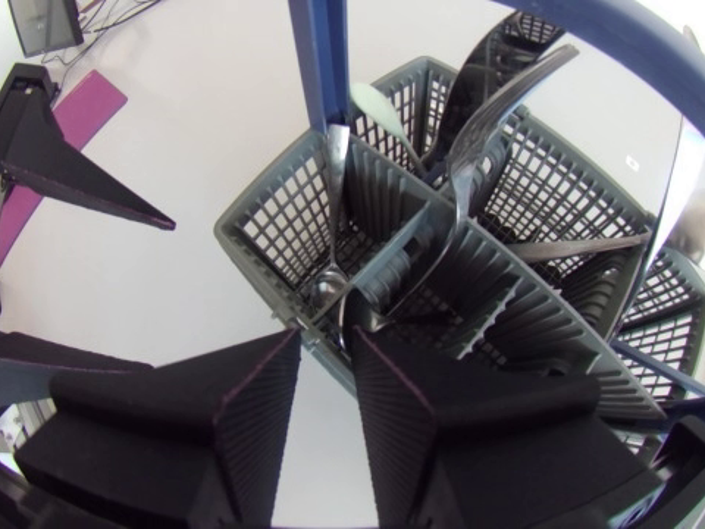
Measured in 3D, the distance from pixel 229,326 to pixel 62,206 is 31.4 centimetres.
The depth of pixel 594,243 is 14.0 centimetres.
The camera sees pixel 71,276 at a depth of 27.0 centimetres.
